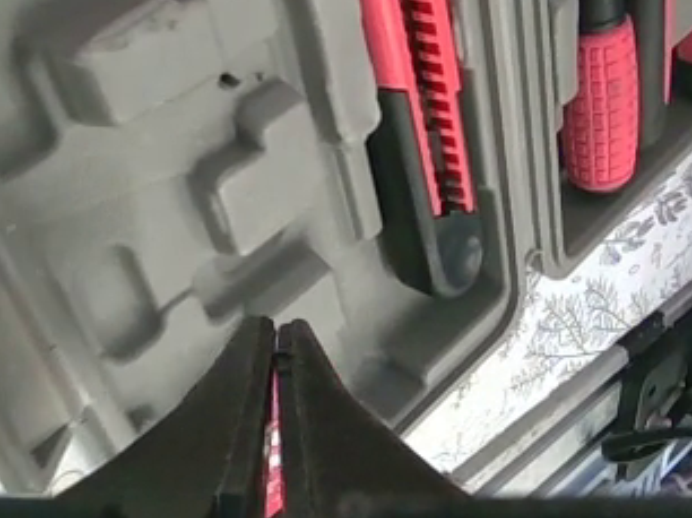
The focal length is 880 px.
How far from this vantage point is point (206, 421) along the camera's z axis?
0.313 feet

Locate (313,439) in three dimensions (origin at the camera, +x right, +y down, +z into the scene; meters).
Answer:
(-0.003, 0.019, 0.091)

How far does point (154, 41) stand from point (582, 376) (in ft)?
0.904

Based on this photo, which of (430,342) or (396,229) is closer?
(396,229)

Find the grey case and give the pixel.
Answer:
[157, 109]

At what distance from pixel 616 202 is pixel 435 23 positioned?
131 mm

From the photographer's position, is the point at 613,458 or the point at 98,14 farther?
the point at 613,458

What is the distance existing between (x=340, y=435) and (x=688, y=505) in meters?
0.060

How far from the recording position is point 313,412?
9.9 cm

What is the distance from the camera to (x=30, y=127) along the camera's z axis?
0.147m

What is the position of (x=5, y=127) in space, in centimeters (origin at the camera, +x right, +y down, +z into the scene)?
(-5.7, -2.2, 14.4)

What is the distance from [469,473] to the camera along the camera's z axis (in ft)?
1.079

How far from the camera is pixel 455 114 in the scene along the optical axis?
206 mm

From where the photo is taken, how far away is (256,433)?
0.309ft

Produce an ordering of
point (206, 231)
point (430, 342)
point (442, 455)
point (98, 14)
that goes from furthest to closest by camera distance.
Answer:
point (442, 455) → point (430, 342) → point (206, 231) → point (98, 14)

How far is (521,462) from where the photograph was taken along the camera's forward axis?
0.354 m

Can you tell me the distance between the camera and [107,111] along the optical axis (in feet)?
0.463
